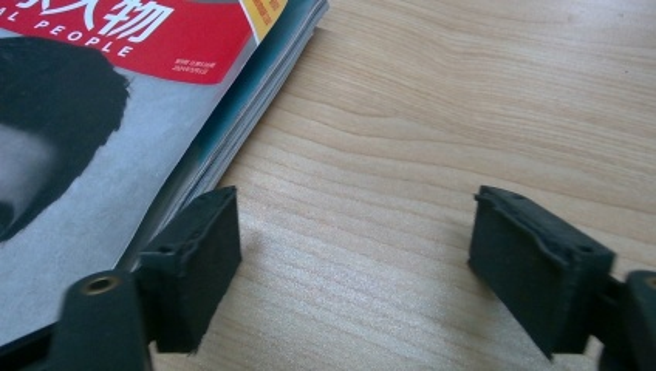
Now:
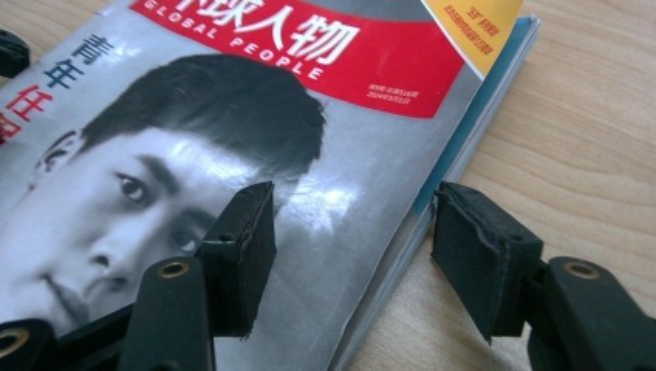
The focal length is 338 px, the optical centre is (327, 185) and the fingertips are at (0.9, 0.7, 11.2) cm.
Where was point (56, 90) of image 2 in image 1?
out of view
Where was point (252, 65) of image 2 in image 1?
[58, 46]
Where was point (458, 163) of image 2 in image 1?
[247, 118]
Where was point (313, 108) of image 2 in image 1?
[118, 84]
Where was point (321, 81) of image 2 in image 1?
[129, 58]
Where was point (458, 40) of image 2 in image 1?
[253, 16]
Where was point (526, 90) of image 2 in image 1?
[326, 54]
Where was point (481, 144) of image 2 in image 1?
[280, 102]
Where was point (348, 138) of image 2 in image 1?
[149, 109]
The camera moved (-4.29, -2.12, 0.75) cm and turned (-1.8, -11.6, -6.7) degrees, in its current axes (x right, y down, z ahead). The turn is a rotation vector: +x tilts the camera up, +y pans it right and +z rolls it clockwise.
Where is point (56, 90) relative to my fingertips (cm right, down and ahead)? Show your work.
Match in image 1: out of view, so can't triangulate
Depth by eye: about 16.3 cm
Right of the camera = (x - centre x) * depth / focal length = (56 - 327) * 16.3 / 338 = -13.1 cm
Down from the camera = (y - centre y) * depth / focal length = (90 - 185) * 16.3 / 338 = -4.6 cm
Offset = (right, down, depth) - fingertips = (-13.1, -4.6, 16.3) - (0.9, 0.7, 11.2) = (-14.0, -5.3, 5.1) cm
Between the fingers? no
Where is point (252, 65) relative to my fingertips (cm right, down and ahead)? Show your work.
Match in image 1: (58, 46)
Lens distortion: small
Corrected for the turn = (58, 46) rotated by (1.8, 11.6, 6.7) degrees = (168, 27)
Parallax in x = 168 - 252 = -84 px
Pixels from centre = 168 - 327 = -159 px
Depth = (focal length * move right - pixels from centre * move ahead) / parallax = (338 * (-4.29) - (-159) * 0.75) / (-84) = (-1450.02 - (-119.25)) / (-84) = -1330.77 / (-84) = 15.8 cm
Right of the camera = (x - centre x) * depth / focal length = (252 - 327) * 15.8 / 338 = -3.5 cm
Down from the camera = (y - centre y) * depth / focal length = (65 - 185) * 15.8 / 338 = -5.6 cm
Offset = (right, down, depth) - fingertips = (-3.5, -5.6, 15.8) - (0.9, 0.7, 11.2) = (-4.4, -6.3, 4.6) cm
Between the fingers? no
